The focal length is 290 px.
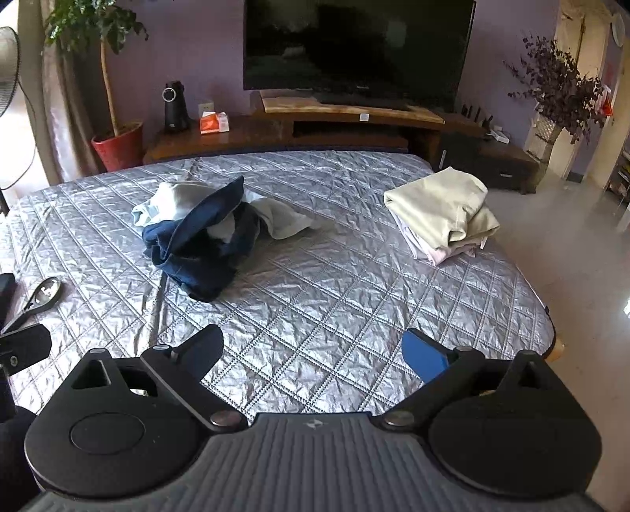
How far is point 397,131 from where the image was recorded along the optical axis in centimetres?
124.6

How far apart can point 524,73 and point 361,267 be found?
204.9cm

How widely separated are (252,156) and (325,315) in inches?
19.24

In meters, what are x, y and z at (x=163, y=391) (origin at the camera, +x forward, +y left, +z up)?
(0.067, 0.041, -0.035)

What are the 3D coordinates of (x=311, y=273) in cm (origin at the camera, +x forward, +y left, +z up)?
(43.6, 0.4, -1.5)

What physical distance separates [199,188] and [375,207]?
34.3 centimetres

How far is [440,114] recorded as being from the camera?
4.137 feet

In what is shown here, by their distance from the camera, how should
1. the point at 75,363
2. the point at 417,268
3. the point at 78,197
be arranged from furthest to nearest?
the point at 78,197 > the point at 417,268 > the point at 75,363

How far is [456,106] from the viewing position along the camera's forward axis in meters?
1.487

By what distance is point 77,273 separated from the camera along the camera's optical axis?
392 mm

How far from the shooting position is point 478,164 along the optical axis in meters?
1.388

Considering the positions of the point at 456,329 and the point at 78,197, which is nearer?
the point at 456,329

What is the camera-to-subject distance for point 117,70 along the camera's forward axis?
992 mm

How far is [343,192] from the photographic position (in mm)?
605

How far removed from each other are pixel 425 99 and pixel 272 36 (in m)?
0.807

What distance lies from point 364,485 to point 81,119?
1.534 metres

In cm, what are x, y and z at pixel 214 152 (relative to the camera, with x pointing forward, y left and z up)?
(107.7, 40.3, 44.4)

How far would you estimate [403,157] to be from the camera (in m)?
0.771

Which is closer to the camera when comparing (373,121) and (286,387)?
(286,387)

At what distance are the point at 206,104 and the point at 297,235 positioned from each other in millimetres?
1214

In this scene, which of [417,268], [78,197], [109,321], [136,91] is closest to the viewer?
[109,321]

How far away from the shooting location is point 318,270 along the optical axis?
44.3cm

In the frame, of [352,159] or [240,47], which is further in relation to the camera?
[240,47]
